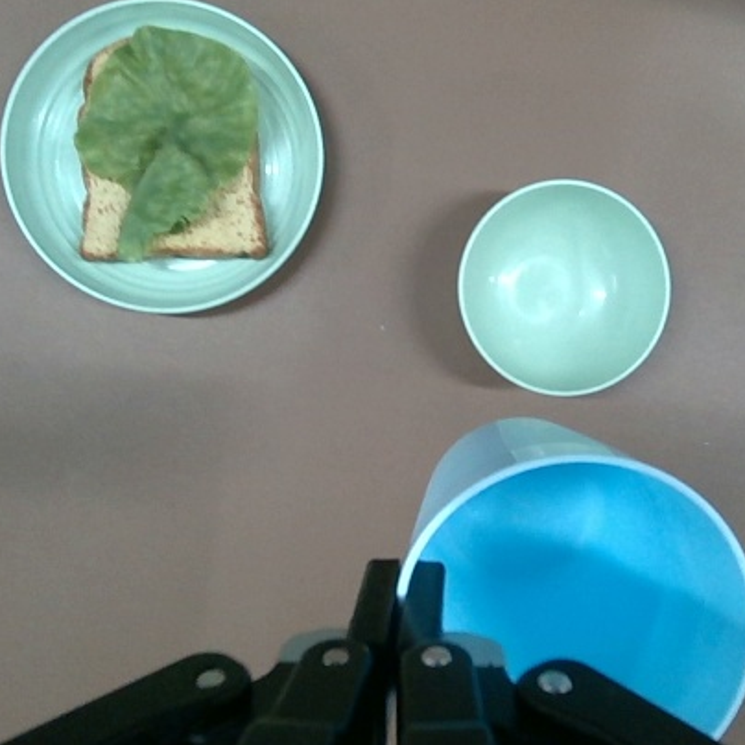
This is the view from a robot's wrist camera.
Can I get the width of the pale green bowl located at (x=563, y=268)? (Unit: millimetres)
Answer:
The real width of the pale green bowl located at (x=563, y=268) is roughly 134 millimetres.
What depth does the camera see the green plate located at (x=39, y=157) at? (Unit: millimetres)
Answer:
From the lens, the green plate located at (x=39, y=157) is about 451 millimetres away.
